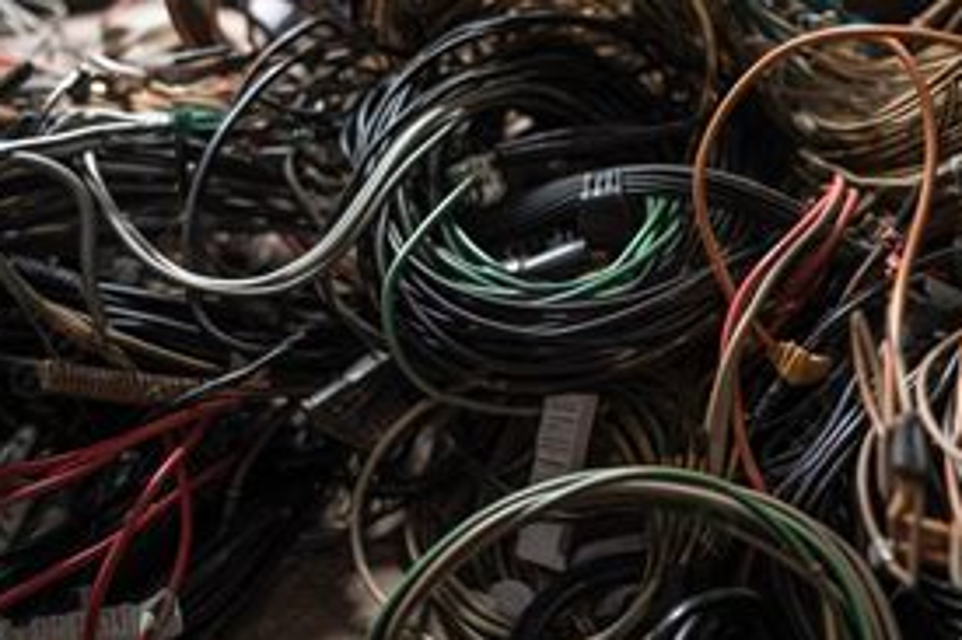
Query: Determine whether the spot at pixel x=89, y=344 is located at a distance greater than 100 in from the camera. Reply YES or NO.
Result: NO
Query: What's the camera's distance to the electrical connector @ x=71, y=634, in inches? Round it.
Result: About 52 in
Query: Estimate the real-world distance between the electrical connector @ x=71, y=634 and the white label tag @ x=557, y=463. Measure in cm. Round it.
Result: About 31 cm
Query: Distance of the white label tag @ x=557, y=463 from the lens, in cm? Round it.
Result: About 136 cm
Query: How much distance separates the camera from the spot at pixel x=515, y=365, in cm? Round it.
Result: About 134 cm
